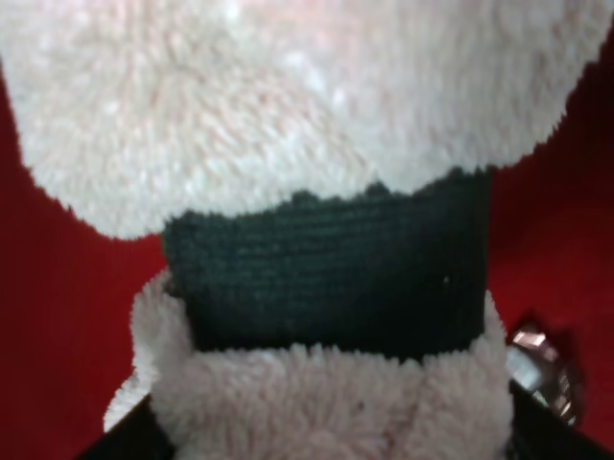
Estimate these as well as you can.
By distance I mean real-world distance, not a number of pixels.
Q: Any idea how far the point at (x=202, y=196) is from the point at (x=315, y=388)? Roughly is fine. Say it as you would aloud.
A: three centimetres
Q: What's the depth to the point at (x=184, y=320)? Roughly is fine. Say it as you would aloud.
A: eight centimetres
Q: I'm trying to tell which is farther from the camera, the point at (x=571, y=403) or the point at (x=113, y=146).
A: the point at (x=571, y=403)
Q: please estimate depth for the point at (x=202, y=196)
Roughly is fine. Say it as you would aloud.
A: seven centimetres
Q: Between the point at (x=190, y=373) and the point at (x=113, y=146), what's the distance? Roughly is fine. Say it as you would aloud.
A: three centimetres
